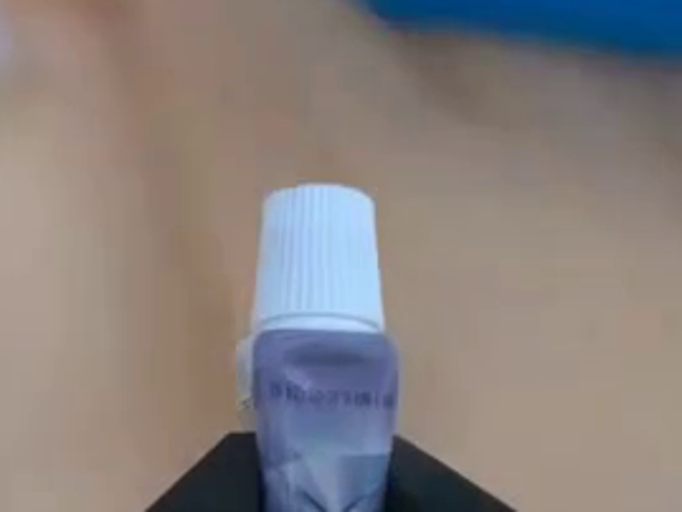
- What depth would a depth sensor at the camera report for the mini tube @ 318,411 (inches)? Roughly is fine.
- 4 inches
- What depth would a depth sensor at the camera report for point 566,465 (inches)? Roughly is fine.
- 7 inches
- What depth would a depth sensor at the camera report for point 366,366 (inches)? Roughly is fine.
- 4 inches
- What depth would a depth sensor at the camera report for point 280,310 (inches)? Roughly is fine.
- 4 inches
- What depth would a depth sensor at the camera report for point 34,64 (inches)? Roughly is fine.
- 9 inches
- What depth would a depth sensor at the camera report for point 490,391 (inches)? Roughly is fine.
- 7 inches
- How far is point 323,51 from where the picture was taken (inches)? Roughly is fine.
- 9 inches
